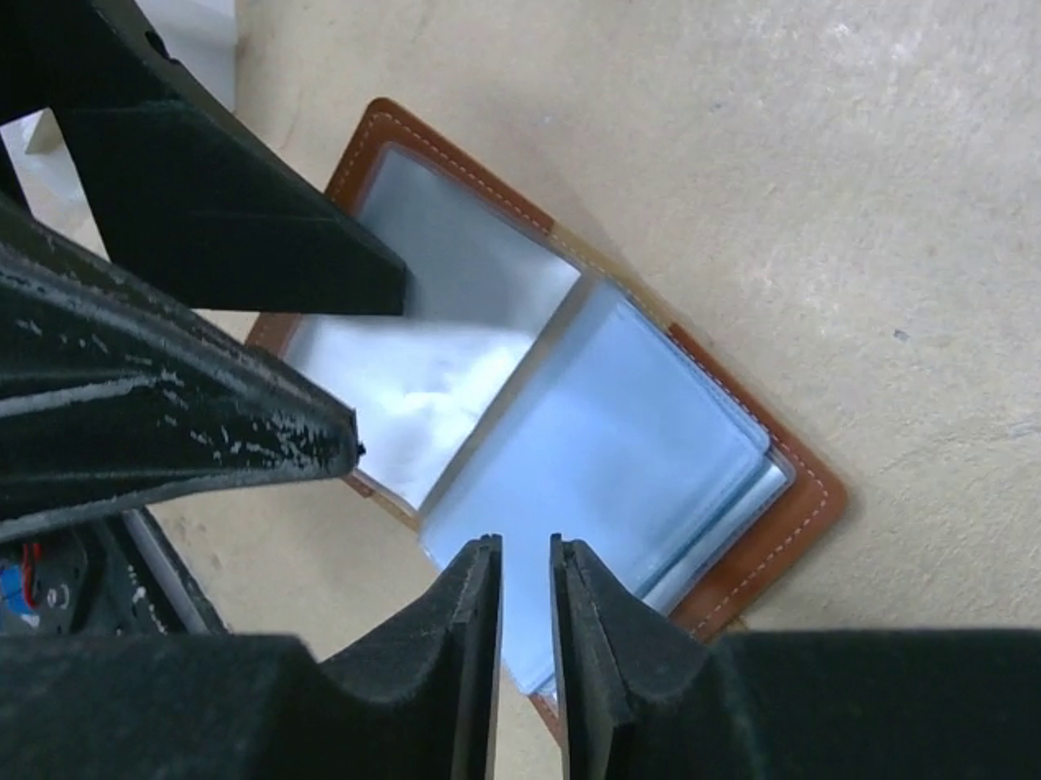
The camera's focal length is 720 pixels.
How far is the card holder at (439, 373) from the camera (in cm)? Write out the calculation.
Real span ~ 9.9 cm
Edges: (431, 554), (631, 273)
Span in pixels = sqrt((631 - 431)**2 + (554 - 273)**2) = 345 px
Distance from the camera = focal length * real span / span in pixels = 720 * 9.9 / 345 = 20.7 cm
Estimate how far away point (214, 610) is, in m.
0.31
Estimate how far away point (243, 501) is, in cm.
30.3
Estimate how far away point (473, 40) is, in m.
0.23
